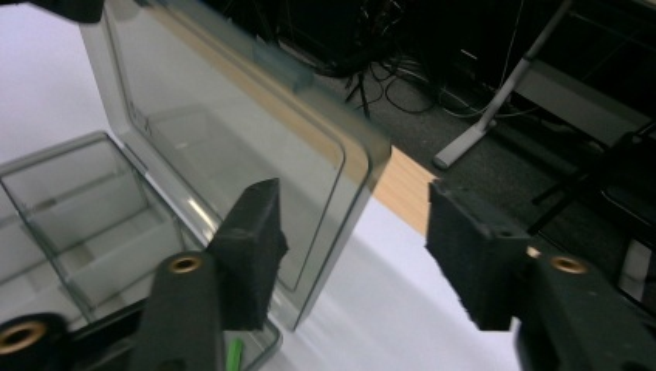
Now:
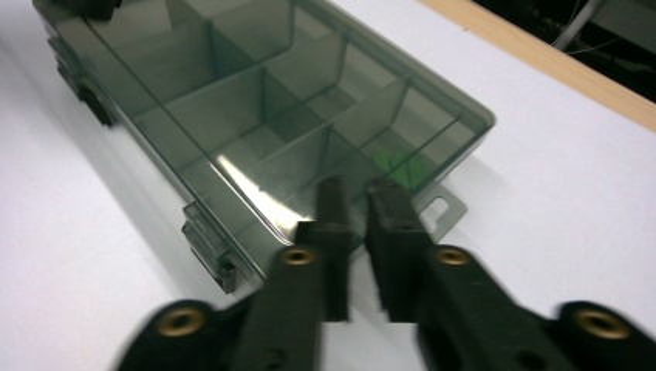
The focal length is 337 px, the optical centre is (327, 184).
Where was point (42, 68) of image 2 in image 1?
out of view
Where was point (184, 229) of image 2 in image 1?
out of view
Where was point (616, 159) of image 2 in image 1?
[445, 319]
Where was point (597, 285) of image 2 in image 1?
out of view
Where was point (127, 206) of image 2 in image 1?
out of view
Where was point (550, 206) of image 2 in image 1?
out of view
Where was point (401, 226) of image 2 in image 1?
on the gripper
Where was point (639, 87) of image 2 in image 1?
[563, 146]
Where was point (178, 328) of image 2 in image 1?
on the gripper
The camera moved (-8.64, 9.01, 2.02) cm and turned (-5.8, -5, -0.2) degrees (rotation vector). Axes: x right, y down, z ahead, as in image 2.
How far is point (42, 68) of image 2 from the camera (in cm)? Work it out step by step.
In image 1: out of view, so can't triangulate
Depth: about 20.2 cm
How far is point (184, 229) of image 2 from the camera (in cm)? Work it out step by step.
In image 1: out of view, so can't triangulate
Depth: about 12.8 cm
